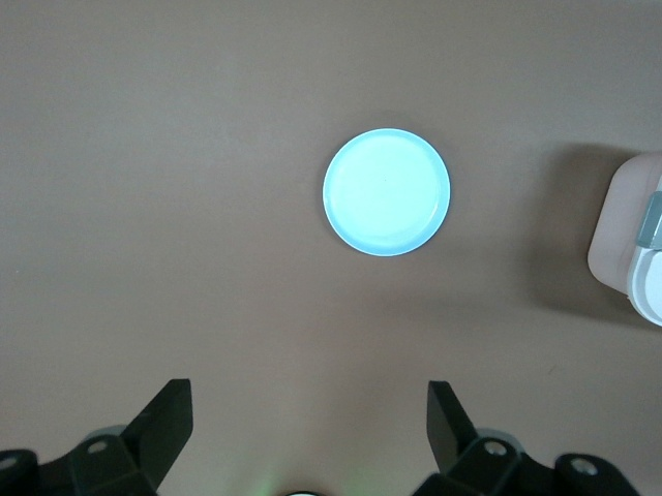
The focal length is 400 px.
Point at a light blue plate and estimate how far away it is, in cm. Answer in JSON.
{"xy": [387, 193], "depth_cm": 60.1}
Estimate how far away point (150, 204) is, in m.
0.622
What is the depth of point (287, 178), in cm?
60.8
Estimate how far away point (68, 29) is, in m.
0.582
